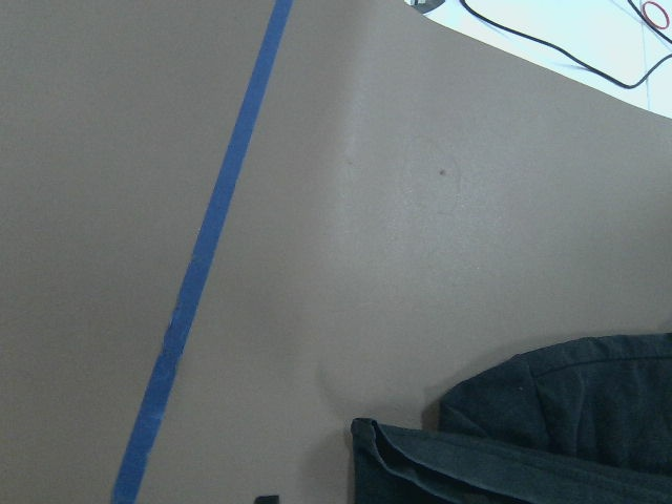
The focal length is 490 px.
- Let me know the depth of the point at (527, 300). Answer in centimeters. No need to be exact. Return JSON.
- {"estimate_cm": 29}
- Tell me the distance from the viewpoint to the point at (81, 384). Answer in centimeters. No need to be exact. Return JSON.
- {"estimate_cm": 21}
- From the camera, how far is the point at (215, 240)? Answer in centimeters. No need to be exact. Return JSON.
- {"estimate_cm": 25}
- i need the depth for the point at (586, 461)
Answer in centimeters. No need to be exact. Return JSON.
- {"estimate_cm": 26}
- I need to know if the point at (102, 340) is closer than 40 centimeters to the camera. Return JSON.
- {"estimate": true}
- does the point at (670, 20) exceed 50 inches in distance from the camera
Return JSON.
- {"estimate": false}
